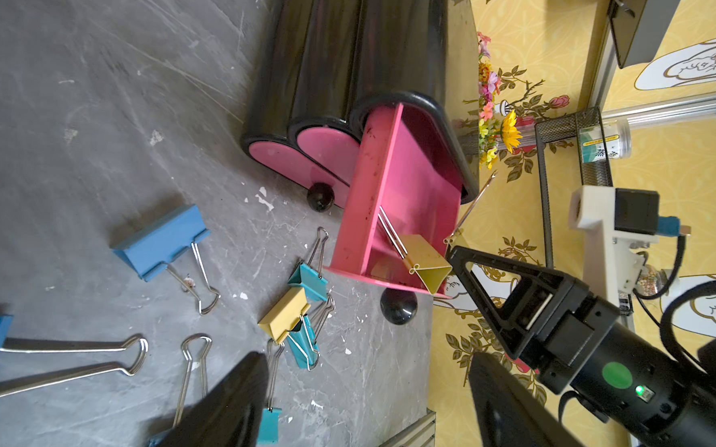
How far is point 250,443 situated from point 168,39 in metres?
0.252

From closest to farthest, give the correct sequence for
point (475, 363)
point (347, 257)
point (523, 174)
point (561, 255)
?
point (475, 363), point (347, 257), point (561, 255), point (523, 174)

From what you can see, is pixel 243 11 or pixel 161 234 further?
pixel 243 11

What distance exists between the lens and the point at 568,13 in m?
0.491

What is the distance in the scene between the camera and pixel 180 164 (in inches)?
8.24

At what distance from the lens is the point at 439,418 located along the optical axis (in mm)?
708

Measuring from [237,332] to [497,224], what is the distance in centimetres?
73.5

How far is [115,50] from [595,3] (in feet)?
2.338

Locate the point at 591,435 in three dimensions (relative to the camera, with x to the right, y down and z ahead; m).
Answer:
(0.481, 0.407, 0.555)

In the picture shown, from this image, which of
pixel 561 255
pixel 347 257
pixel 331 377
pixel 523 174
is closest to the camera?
pixel 347 257

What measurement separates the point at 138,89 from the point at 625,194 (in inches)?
13.97

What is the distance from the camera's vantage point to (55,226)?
0.155 metres

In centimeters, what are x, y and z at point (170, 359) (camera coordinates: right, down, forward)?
(-13.5, 9.2, 20.2)

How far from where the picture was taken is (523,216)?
73.9cm

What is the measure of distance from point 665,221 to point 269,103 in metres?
0.308

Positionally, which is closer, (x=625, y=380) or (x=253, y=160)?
(x=625, y=380)

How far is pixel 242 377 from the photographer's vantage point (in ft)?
0.290

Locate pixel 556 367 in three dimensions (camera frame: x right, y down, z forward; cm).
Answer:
(12.9, 8.7, 17.4)

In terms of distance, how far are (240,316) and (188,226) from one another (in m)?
0.094

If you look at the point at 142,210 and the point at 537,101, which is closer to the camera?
the point at 142,210

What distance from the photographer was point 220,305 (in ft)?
0.770

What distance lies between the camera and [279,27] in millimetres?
258

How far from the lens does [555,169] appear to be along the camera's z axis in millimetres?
730
